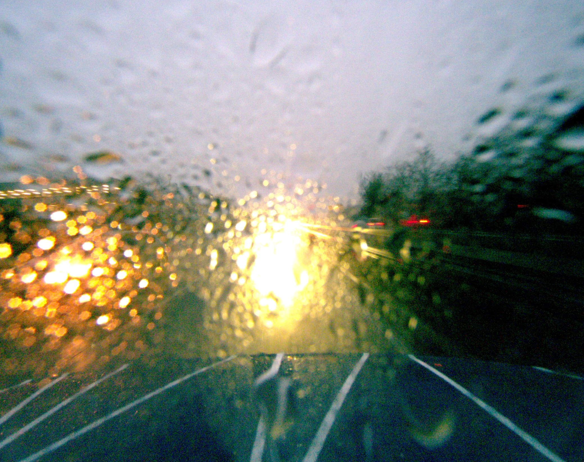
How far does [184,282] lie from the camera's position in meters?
7.46

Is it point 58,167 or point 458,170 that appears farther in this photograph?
point 458,170

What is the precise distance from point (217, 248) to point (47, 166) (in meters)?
17.8

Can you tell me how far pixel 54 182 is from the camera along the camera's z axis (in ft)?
68.1

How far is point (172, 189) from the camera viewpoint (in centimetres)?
4348

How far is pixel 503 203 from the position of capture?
25234 millimetres

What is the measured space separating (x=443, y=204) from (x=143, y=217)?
41736 millimetres

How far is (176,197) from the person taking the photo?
44616 millimetres

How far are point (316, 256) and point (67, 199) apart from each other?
27.2 meters

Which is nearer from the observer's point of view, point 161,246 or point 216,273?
point 161,246

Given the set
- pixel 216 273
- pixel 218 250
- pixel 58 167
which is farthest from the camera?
pixel 58 167

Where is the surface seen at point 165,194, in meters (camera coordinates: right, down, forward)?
(-20.71, -5.89, 40.48)

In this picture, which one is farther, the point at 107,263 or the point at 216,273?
the point at 216,273

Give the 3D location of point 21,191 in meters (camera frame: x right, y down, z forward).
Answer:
(-21.35, -3.06, 19.06)

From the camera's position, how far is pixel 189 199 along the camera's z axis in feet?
171

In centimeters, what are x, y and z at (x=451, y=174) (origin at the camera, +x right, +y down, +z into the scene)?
(1860, -664, 3084)

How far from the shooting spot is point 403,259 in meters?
6.84

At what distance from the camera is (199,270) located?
9468 mm

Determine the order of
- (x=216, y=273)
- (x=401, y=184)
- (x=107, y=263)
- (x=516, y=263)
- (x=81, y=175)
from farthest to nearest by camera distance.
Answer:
(x=401, y=184) > (x=81, y=175) > (x=216, y=273) > (x=107, y=263) > (x=516, y=263)

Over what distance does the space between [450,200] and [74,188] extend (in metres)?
42.9

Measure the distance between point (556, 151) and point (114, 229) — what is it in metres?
40.6

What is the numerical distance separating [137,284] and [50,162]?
22442 mm

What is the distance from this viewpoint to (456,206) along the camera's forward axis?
3139 cm
